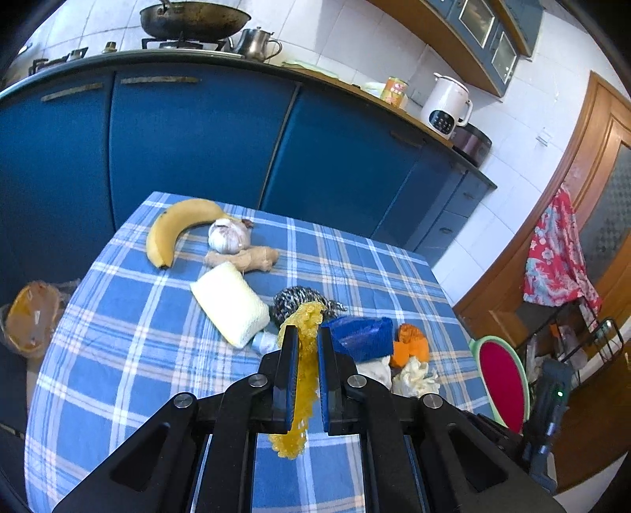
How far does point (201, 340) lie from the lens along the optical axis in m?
0.206

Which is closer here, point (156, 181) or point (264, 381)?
point (264, 381)

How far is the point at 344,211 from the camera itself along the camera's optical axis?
29.38 inches

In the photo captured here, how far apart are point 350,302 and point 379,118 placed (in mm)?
507

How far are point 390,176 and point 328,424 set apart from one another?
772 mm

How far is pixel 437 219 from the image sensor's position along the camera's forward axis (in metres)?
1.046

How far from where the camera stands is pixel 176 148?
0.394m

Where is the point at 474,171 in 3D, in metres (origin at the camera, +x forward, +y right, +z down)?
(0.851, 0.743, -0.444)

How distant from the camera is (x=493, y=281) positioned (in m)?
1.111

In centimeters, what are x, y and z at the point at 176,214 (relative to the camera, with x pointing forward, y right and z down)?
(27.3, -17.1, -7.0)

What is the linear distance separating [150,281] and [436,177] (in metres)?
0.954

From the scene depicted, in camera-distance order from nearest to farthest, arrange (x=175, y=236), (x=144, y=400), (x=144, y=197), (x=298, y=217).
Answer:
1. (x=144, y=400)
2. (x=175, y=236)
3. (x=144, y=197)
4. (x=298, y=217)

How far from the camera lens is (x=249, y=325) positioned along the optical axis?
0.214 meters

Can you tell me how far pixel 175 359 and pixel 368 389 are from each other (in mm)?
183

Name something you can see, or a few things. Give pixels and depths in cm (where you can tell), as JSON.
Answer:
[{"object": "checked tablecloth", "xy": [130, 355], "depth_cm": 16.5}, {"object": "ginger root", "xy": [245, 259], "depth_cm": 27.7}, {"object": "banana", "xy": [173, 229], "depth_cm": 26.5}, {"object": "garlic bulb", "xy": [228, 236], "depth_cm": 28.3}, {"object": "white sponge block", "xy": [228, 304], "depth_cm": 22.1}, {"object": "yellow foam net", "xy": [292, 438]}]

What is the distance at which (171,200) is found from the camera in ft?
1.131

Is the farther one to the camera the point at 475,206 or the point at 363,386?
the point at 475,206

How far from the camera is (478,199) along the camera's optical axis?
108.9 centimetres
